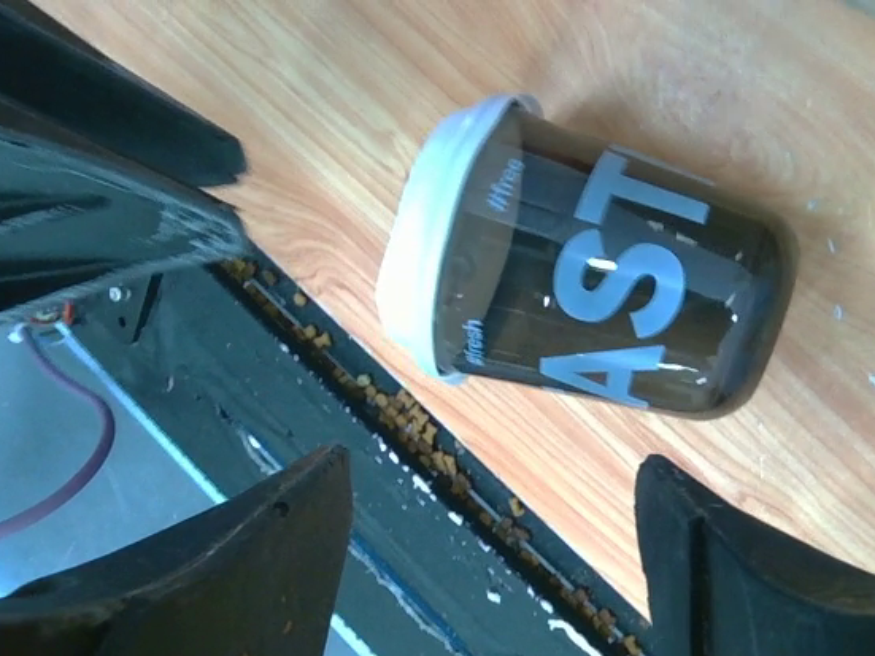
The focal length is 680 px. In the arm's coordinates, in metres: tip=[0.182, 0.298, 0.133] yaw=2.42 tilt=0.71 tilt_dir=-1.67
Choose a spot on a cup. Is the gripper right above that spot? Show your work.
Cup: pixel (588, 277)
Spot straight below the gripper: (575, 393)
Gap right in the image ≈ 0.005 m
Gap up in the image ≈ 0.034 m
Image right, in the arm's axes = (cos(yaw), sin(yaw)) = (cos(2.42), sin(2.42)) = (-0.751, 0.661)
Image up, in the arm's axes = (-sin(yaw), cos(yaw)) = (-0.661, -0.751)
Move = gap right × image right + gap up × image up = 0.005 × (-0.751, 0.661) + 0.034 × (-0.661, -0.751) = (-0.026, -0.022) m
New position = tip + move = (0.182, 0.298) + (-0.026, -0.022) = (0.156, 0.276) m
Distance to move = √((-0.026)² + (-0.022)²) = 0.034 m
Lined up (within 0.02 m)? 0.034 ≥ 0.02, so no
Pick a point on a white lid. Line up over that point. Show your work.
White lid: pixel (429, 202)
Spot straight below the gripper: (575, 393)
Gap right in the image ≈ -0.034 m
Gap up in the image ≈ 0.052 m
Image right, in the arm's axes = (cos(yaw), sin(yaw)) = (cos(2.42), sin(2.42)) = (-0.751, 0.661)
Image up, in the arm's axes = (-sin(yaw), cos(yaw)) = (-0.661, -0.751)
Move = gap right × image right + gap up × image up = -0.034 × (-0.751, 0.661) + 0.052 × (-0.661, -0.751) = (-0.009, -0.062) m
New position = tip + move = (0.182, 0.298) + (-0.009, -0.062) = (0.173, 0.236) m
Distance to move = √((-0.009)² + (-0.062)²) = 0.063 m
Already lined up (within 0.02 m)? 0.063 ≥ 0.02, so no
